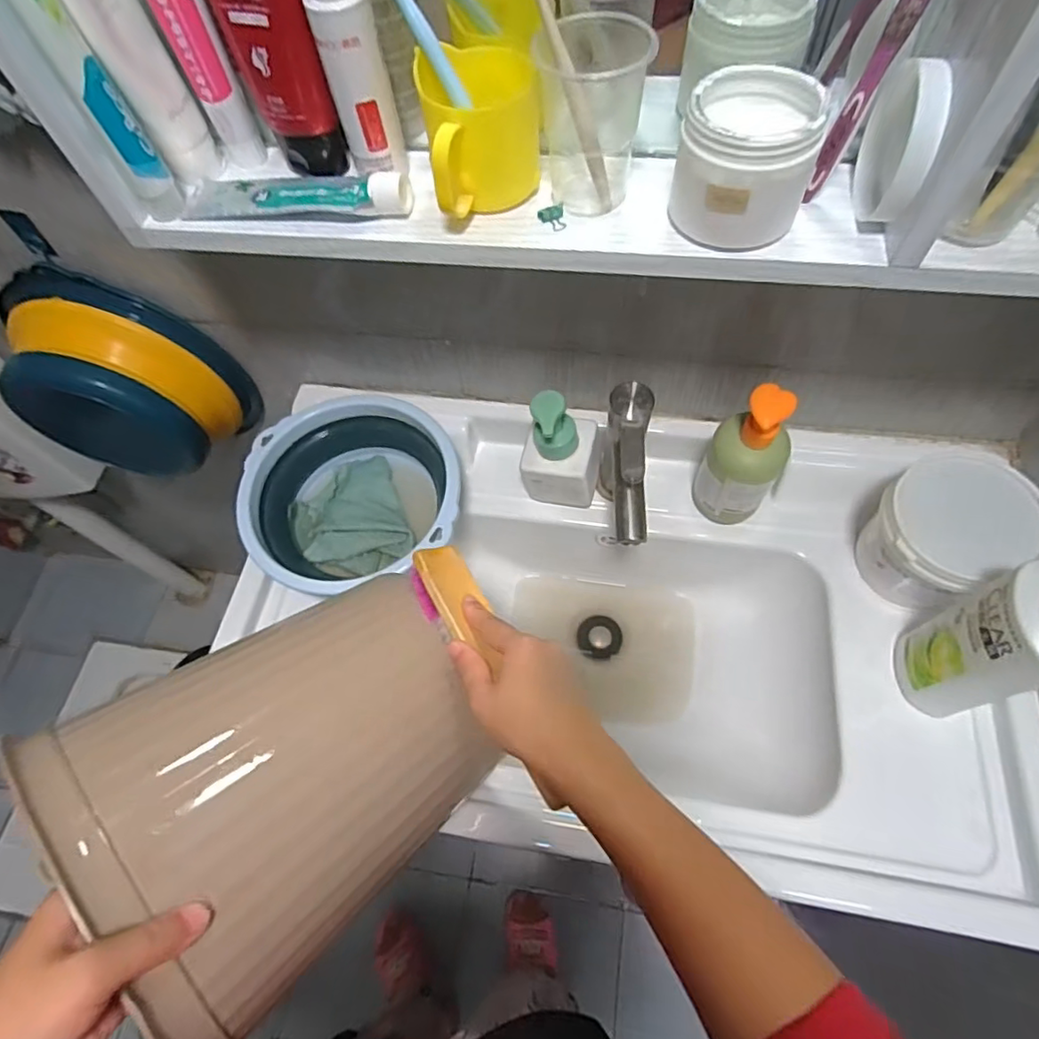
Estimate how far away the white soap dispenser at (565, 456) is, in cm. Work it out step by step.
Edge pixels: (558, 391), (558, 505)
Real size ≈ 12.3 cm
Size in pixels = 505 - 391 = 114 px
Focal length ≈ 590 px
Distance from the camera = focal length × real size / size in pixels = 590 × 12.3 / 114 = 63.7 cm
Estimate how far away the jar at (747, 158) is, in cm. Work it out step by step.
Edge pixels: (749, 64), (749, 251)
Real size ≈ 11.2 cm
Size in pixels = 251 - 64 = 187 px
Distance from the camera = focal length × real size / size in pixels = 590 × 11.2 / 187 = 35.3 cm
